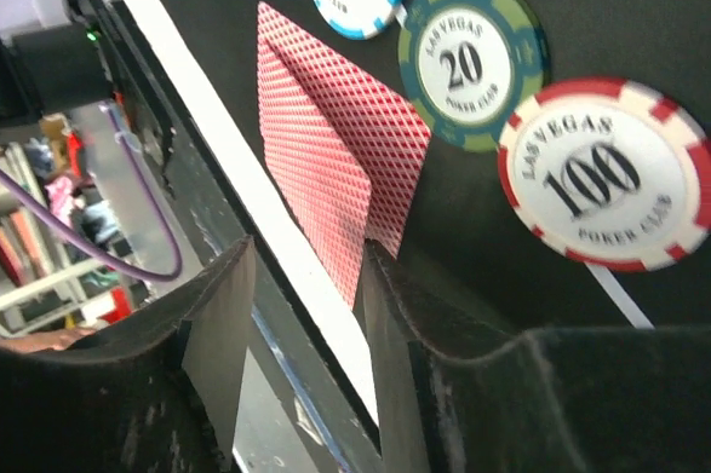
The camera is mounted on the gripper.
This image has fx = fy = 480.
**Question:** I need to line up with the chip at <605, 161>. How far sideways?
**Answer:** right: 58mm

